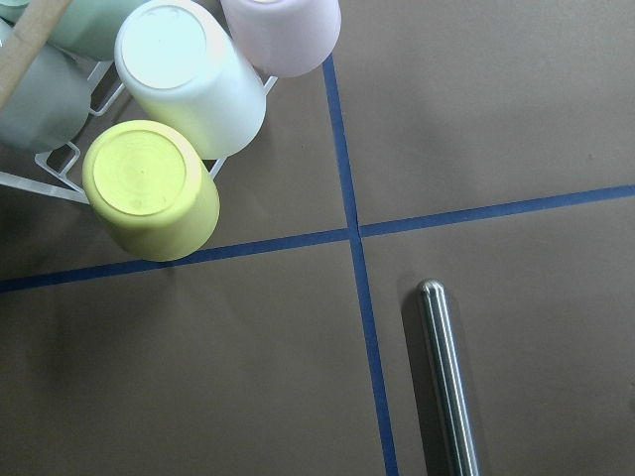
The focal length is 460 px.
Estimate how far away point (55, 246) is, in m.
0.38
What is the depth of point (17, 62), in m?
0.22
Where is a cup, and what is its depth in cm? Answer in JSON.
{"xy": [149, 185], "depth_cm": 22.9}
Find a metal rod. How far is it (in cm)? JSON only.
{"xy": [433, 301], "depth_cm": 36.2}
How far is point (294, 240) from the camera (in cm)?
38.3
